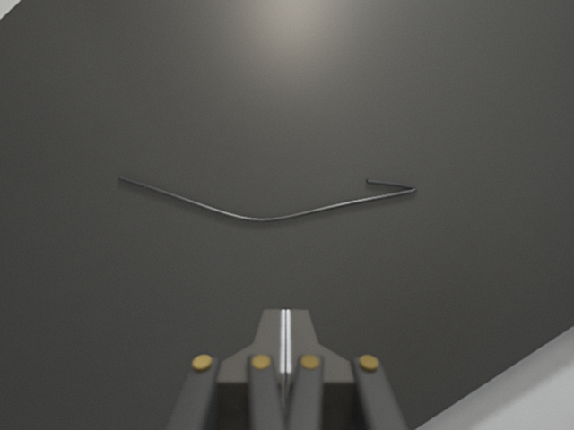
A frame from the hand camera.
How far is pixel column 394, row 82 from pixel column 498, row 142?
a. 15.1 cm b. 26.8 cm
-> a
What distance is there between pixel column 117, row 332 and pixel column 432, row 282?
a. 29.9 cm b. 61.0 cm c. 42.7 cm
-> c
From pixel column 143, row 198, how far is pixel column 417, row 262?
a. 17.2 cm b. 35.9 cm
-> b
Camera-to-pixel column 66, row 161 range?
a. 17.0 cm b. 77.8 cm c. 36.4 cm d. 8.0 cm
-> c
